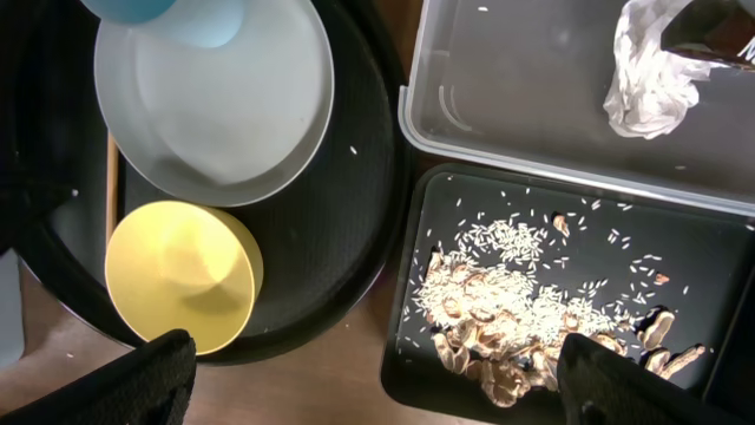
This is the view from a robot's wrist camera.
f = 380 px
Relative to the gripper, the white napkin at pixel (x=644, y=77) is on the right.
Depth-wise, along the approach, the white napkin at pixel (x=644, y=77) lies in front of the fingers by 6.6in.
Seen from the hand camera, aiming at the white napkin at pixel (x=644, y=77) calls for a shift up.
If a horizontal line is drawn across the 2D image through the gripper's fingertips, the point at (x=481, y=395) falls below it.
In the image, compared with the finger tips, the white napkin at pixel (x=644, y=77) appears higher.
